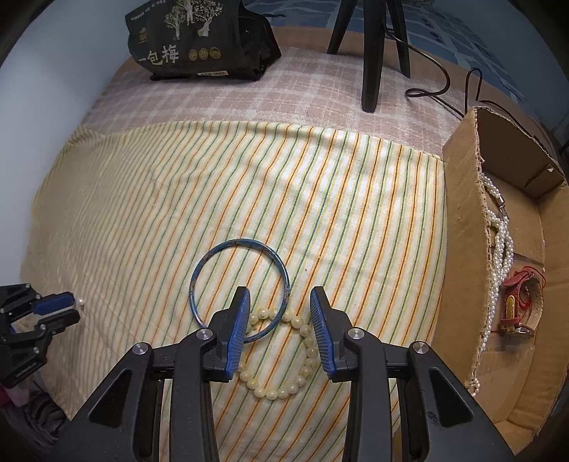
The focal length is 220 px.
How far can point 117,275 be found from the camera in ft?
0.521

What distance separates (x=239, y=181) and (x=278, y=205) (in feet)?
0.124

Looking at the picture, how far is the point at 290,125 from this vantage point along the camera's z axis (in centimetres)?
16.5

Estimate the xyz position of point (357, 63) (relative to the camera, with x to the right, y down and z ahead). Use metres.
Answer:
(0.098, -0.217, 0.197)

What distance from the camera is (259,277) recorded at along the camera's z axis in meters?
0.141

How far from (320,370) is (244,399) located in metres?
0.057

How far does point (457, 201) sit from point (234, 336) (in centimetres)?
15.4

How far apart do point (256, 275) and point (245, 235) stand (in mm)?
29

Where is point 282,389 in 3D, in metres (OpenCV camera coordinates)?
(0.002, 0.099, 0.117)

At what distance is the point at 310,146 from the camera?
0.160 metres

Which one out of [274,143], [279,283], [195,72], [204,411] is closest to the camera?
[204,411]

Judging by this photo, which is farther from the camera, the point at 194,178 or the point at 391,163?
the point at 194,178

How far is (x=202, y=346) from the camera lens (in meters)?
0.069

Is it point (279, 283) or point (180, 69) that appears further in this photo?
point (180, 69)

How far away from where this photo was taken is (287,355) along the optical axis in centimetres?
12.5

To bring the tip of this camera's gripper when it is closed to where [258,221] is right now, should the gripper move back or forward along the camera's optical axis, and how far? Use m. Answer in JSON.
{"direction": "forward", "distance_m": 0.022}

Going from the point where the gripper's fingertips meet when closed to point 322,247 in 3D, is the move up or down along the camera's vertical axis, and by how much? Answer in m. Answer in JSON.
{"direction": "up", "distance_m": 0.030}

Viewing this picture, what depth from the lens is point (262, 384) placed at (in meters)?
0.120

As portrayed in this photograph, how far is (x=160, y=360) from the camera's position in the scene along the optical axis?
6.3cm

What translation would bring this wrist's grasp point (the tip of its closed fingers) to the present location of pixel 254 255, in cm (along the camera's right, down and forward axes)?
(-1.8, -2.4, 1.7)

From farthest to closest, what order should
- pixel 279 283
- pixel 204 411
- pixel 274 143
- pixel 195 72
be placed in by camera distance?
pixel 195 72 > pixel 274 143 > pixel 279 283 > pixel 204 411

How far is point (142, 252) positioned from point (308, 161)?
0.513 ft

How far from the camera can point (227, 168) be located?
167mm

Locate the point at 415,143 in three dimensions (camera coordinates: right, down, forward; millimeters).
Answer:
(121, -82, 155)

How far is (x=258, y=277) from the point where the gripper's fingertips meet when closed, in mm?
21

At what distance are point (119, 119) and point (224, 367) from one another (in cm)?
35.8
